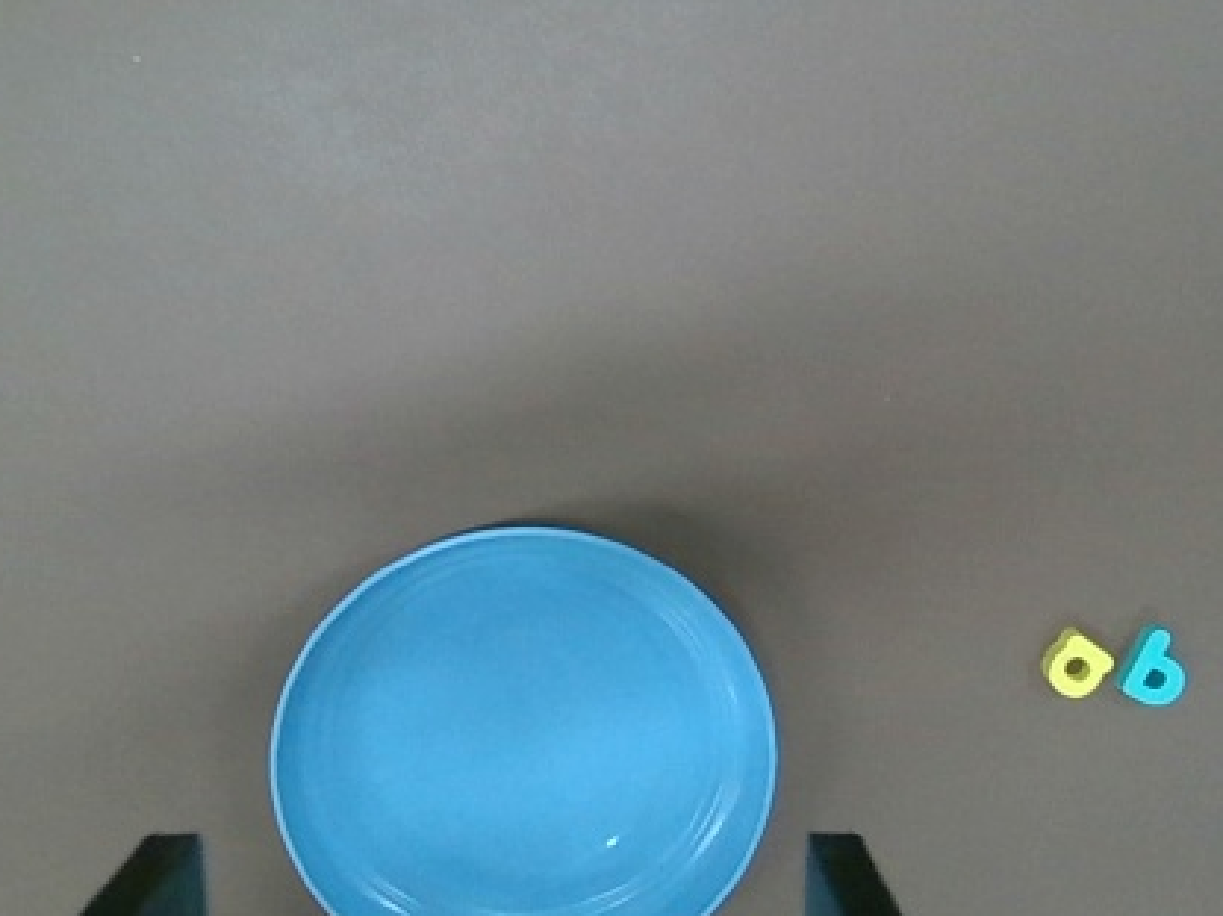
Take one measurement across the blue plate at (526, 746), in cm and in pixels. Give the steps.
Real span: about 19.6 cm
Edges: (272, 759), (773, 759)
Span in the image = 773 - 272 = 501 px
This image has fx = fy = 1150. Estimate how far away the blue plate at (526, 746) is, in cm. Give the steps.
Distance = focal length * real span / span in the image = 1150 * 19.6 / 501 = 45.0 cm
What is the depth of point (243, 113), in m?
0.416
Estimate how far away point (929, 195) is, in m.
0.439
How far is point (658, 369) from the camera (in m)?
0.445
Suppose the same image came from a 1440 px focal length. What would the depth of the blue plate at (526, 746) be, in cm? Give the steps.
Distance = focal length * real span / span in the image = 1440 * 19.6 / 501 = 56.3 cm
